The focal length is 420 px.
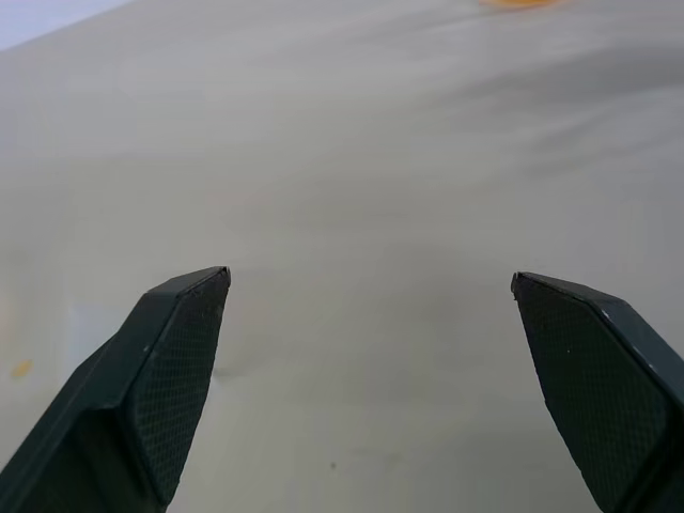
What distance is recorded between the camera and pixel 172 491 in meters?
0.069

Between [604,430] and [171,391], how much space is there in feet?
0.230

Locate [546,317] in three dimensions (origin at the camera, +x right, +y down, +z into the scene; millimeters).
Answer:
(42, 13, 87)

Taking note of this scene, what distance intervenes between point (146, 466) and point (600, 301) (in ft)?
0.259

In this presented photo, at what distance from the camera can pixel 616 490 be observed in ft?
0.212

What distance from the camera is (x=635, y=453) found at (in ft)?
0.201

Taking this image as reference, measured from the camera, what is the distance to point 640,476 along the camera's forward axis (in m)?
0.060

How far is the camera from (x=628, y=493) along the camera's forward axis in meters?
0.062

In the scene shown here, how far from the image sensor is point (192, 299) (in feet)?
0.256

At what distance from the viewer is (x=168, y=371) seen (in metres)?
0.067

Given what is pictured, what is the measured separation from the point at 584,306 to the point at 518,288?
0.027 m

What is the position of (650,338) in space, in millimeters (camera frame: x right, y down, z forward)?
(49, 13, 66)

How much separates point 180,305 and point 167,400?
1.6 cm

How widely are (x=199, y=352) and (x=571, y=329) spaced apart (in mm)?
69

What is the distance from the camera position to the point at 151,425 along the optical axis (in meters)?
0.062

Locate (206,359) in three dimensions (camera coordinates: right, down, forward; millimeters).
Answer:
(-27, 20, 84)

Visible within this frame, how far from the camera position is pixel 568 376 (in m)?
0.077
